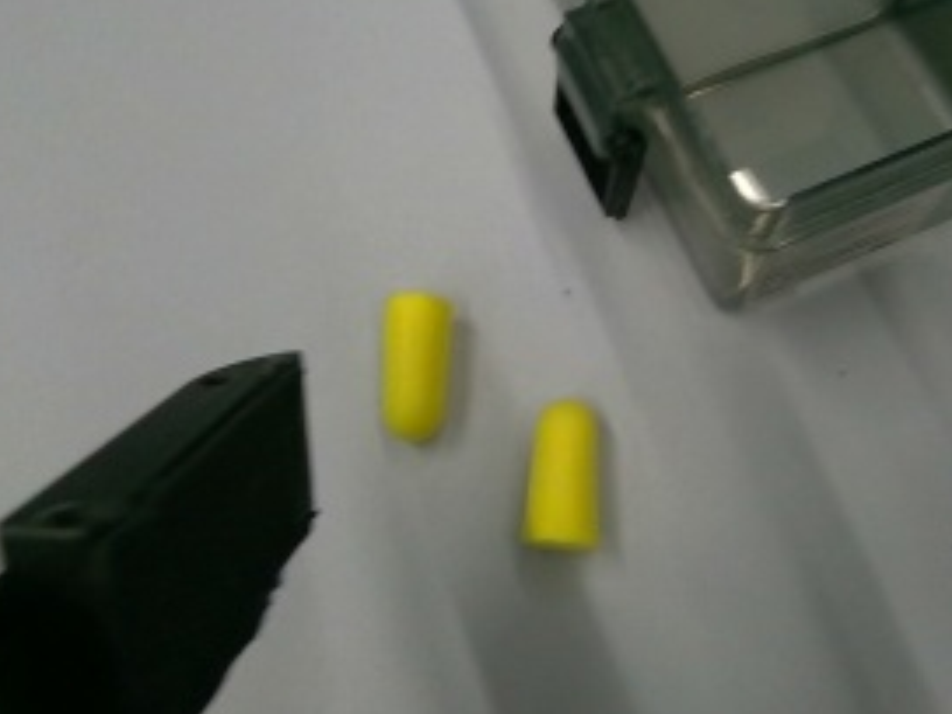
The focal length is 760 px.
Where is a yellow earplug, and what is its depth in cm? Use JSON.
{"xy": [418, 316], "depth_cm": 13.1}
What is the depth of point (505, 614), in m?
0.12
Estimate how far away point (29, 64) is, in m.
0.17
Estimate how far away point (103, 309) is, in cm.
14.6
